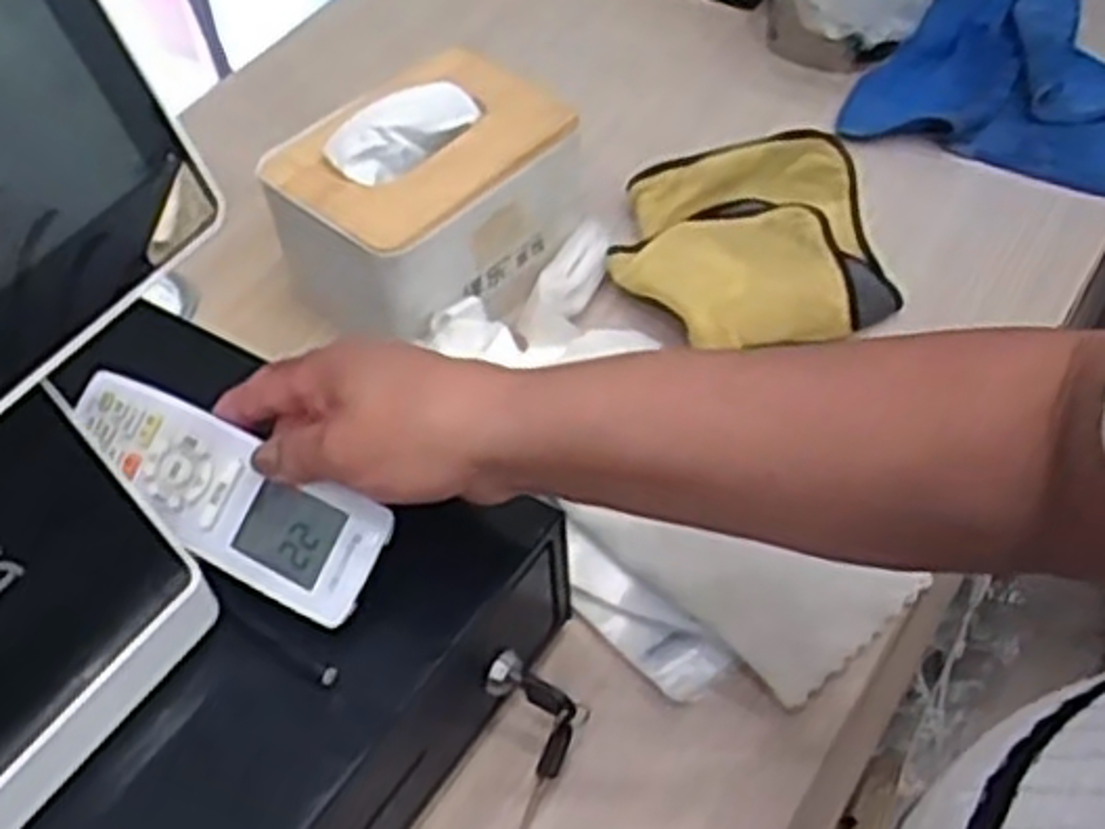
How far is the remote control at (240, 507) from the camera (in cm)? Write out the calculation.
Edge pixels: (71, 414), (371, 575)
Real size parallel to the image plane ≈ 14.0 cm
Apparent size = √((371 − 71)² + (575 − 414)²) = 340 px
Focal length ≈ 1270 px
Distance from the camera = focal length × real size / apparent size = 1270 × 14.0 / 340 = 52.3 cm
